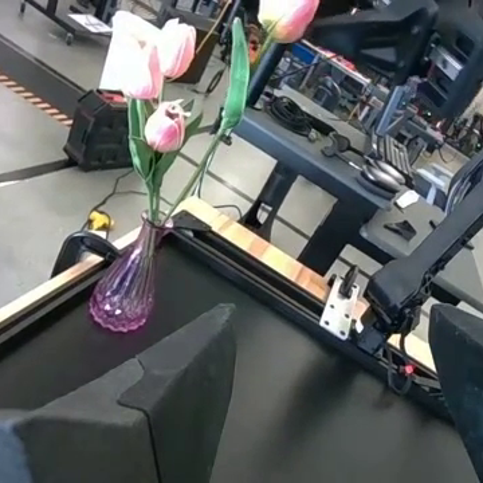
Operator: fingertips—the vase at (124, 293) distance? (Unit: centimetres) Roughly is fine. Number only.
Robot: 43
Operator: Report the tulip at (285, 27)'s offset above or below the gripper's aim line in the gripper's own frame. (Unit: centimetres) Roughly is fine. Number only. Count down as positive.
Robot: -9
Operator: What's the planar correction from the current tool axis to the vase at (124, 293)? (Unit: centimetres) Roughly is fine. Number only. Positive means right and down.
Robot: -20, 16
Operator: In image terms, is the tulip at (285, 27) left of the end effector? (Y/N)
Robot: Y
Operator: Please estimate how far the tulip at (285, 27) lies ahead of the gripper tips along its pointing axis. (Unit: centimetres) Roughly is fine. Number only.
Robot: 22
